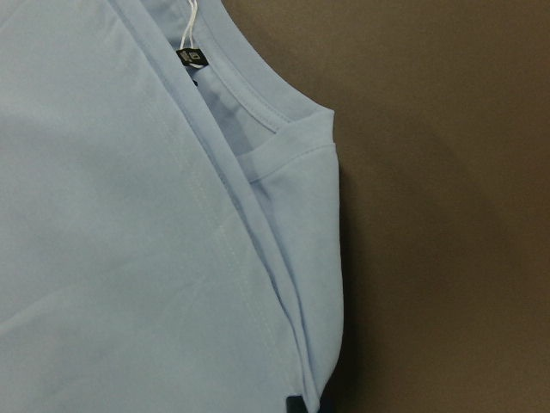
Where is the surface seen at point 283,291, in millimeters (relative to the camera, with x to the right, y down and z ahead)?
(3, 42, 193)

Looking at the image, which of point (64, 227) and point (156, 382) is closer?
point (156, 382)

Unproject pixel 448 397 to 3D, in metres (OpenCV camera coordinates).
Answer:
(0.087, 0.098, 0.201)

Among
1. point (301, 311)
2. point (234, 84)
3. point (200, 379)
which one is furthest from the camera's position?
point (234, 84)

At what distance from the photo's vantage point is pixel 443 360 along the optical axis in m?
0.203

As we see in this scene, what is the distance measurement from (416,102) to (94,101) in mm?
190

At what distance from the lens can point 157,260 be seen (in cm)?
22.4

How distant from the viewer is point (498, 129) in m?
0.207

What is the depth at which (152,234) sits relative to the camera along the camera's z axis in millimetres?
227

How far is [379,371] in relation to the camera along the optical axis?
0.682 feet

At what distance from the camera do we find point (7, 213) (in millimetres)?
249

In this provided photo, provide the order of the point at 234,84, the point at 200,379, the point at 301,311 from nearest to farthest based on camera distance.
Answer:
the point at 301,311 < the point at 200,379 < the point at 234,84

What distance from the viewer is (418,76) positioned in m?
0.216

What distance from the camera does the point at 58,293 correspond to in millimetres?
235

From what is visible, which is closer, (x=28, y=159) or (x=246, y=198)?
(x=246, y=198)

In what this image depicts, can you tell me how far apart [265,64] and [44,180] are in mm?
154

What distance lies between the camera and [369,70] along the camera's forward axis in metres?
0.221

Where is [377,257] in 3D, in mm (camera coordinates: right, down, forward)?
(54, 28, 213)

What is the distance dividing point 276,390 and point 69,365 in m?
0.125

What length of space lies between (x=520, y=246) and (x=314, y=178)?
0.360ft

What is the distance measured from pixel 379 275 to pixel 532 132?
10.8 centimetres

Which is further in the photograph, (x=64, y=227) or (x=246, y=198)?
(x=64, y=227)

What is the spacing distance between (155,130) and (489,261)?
0.645ft
